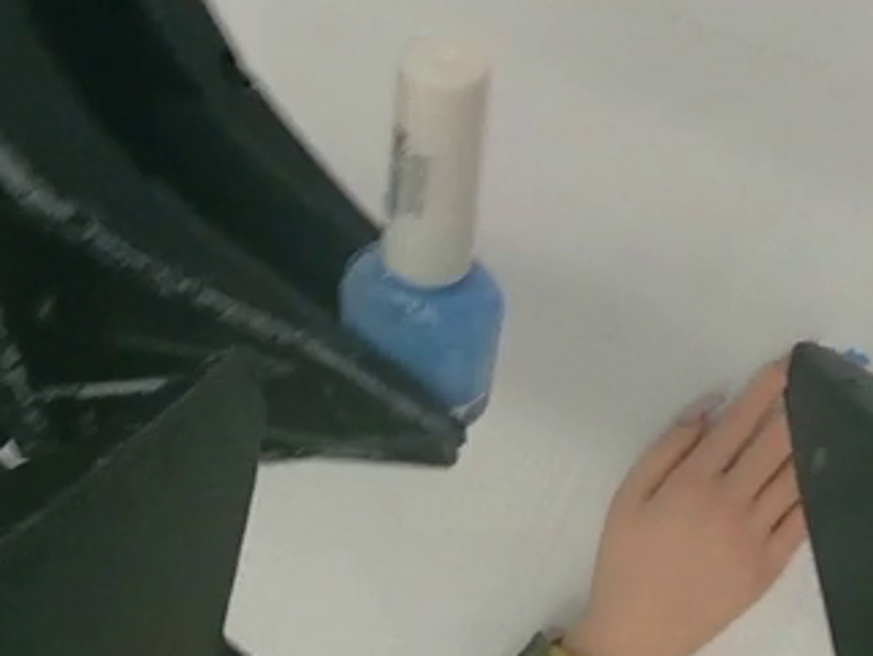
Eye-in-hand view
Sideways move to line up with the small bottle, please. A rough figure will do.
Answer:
left by 2 centimetres
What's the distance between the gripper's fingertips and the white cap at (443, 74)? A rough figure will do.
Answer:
5 centimetres
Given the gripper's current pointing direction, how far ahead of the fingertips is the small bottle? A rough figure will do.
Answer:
3 centimetres
